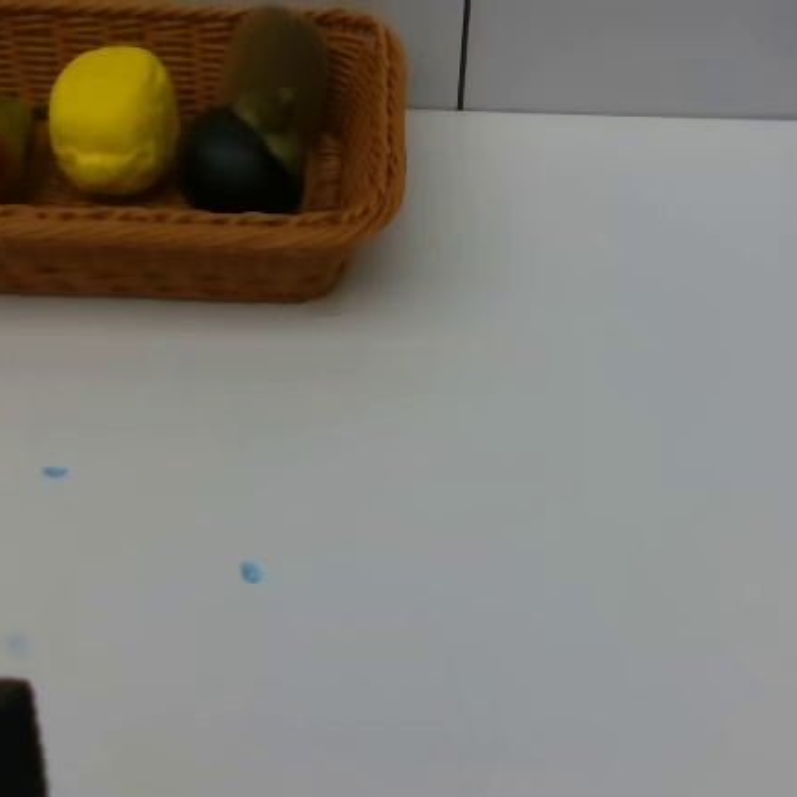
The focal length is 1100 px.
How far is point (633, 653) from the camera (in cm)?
42.2
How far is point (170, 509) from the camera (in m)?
0.459
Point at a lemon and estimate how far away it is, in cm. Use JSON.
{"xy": [113, 123], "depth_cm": 53.8}
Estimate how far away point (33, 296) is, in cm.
54.0
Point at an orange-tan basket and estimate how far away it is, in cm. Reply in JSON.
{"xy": [53, 245], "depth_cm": 48.9}
